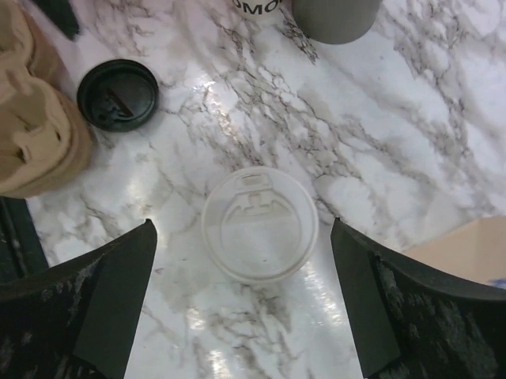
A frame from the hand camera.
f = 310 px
Operator question: is the brown cup carrier @ 46,142 on the right of the gripper?
no
What lateral correction lines the TCP up with the separate black lid @ 118,92?
left by 6.1 in
Compute the distance along the gripper's forward axis from the finger tips to the separate black lid @ 118,92.
about 9.8 in
I want to know how far the brown cup carrier @ 46,142 is from the camera.
about 13.2 in
